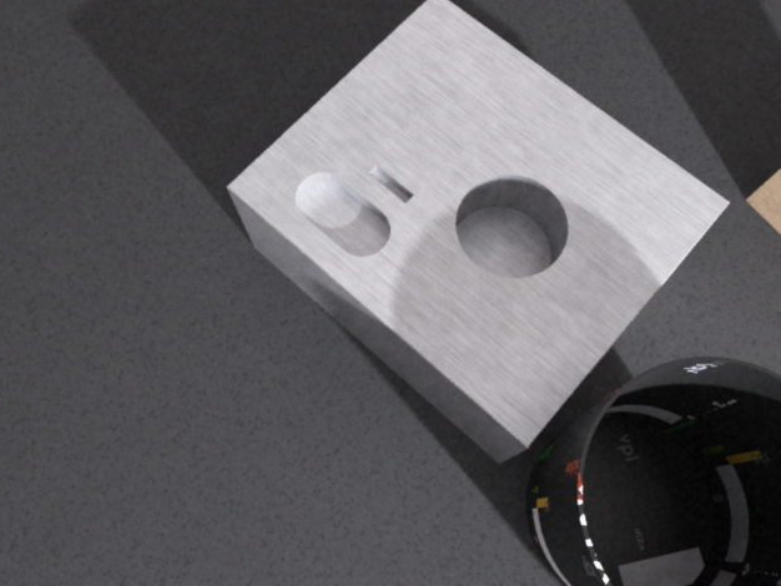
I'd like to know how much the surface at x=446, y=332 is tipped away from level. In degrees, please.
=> 0
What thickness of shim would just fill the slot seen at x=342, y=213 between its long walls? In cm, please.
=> 2.2
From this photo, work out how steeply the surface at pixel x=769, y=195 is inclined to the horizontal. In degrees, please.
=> 90
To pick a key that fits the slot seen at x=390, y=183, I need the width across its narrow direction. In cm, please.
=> 0.5
